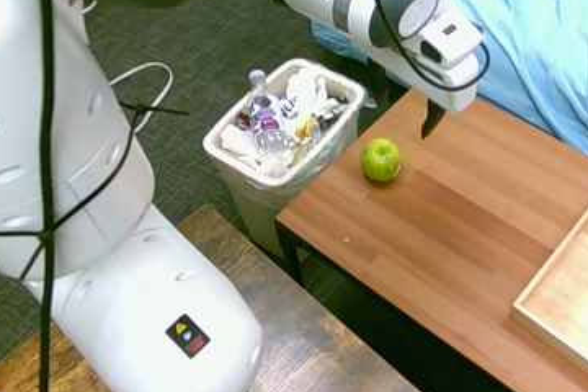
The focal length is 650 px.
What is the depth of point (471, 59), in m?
0.794
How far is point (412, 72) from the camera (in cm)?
84.6
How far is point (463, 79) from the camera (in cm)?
79.0
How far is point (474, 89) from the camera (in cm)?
82.0
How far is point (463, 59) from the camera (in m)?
0.788
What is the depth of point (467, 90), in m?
0.808
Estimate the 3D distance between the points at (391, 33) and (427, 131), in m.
0.261
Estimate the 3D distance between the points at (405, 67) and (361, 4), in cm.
20.6
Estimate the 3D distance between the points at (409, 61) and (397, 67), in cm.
3.0
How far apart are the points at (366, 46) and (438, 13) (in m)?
0.153
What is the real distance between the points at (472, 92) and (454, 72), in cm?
5.4
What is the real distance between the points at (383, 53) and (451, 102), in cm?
12.3
